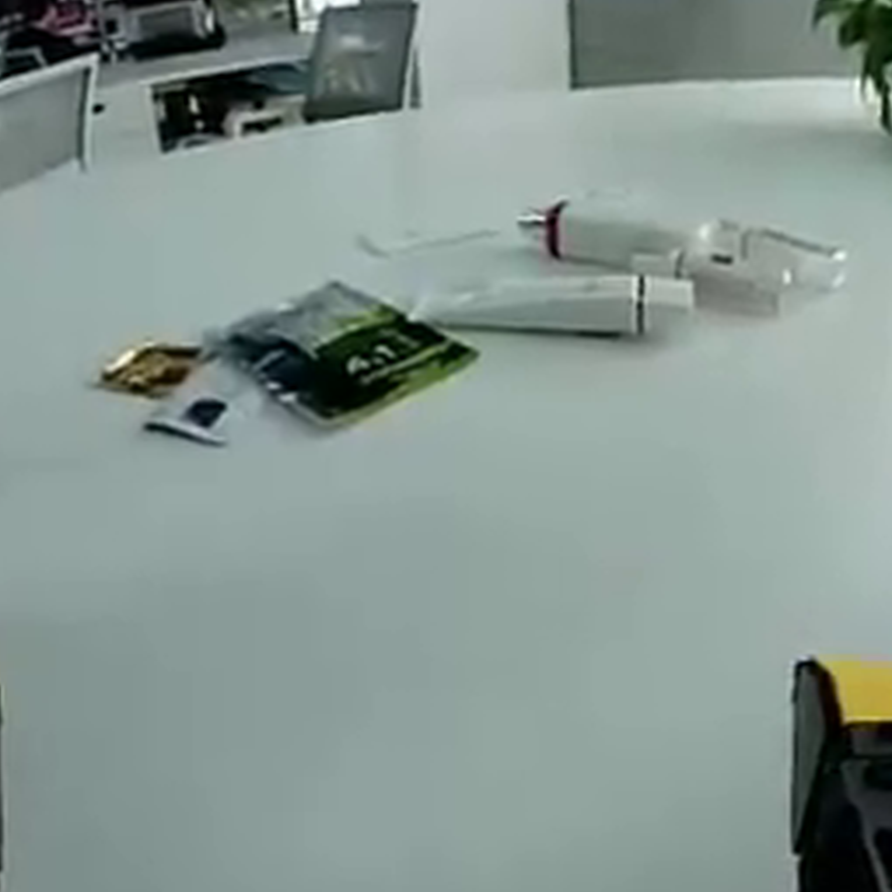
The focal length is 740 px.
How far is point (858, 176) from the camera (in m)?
0.743
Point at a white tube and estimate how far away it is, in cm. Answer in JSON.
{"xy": [620, 306], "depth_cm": 45.0}
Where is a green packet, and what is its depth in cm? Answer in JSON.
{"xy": [334, 355], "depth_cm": 46.5}
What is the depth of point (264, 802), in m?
0.207
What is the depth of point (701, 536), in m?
0.299
